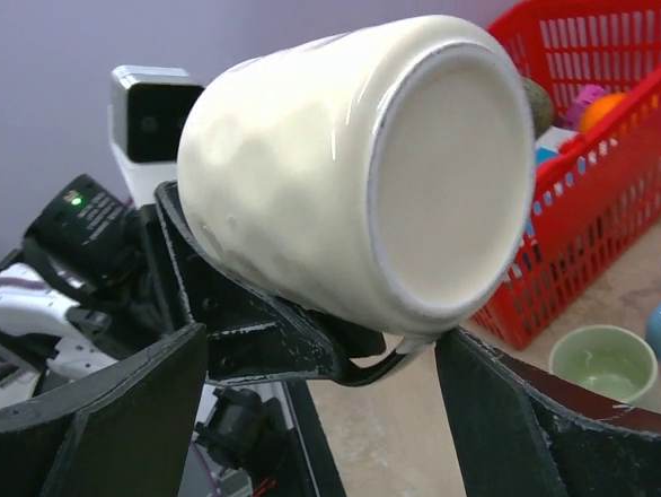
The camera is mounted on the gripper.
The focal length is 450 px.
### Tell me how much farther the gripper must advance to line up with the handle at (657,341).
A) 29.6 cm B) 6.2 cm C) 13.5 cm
C

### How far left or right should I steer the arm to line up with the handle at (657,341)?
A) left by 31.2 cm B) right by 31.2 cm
B

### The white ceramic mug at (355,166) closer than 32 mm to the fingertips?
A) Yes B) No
B

